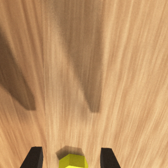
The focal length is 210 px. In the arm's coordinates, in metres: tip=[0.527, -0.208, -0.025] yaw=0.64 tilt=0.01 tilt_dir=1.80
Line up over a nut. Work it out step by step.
Nut: pixel (73, 164)
Spot straight below the gripper: (72, 126)
Gap right in the image ~ 0.000 m
Gap up in the image ~ -0.028 m
Image right, in the arm's axes = (cos(yaw), sin(yaw)) = (cos(0.64), sin(0.64)) = (0.802, 0.597)
Image up, in the arm's axes = (-sin(yaw), cos(yaw)) = (-0.597, 0.802)
Move = gap right * image right + gap up * image up = 0.000 * (0.802, 0.597) + (-0.028) * (-0.597, 0.802) = (0.017, -0.022) m
Goal = tip + move = (0.527, -0.208) + (0.017, -0.022) = (0.544, -0.230) m
Length of the move = sqrt(0.017**2 + (-0.022)**2) = 0.028 m
Already lined up (within 0.02 m)? 0.028 >= 0.02, so no
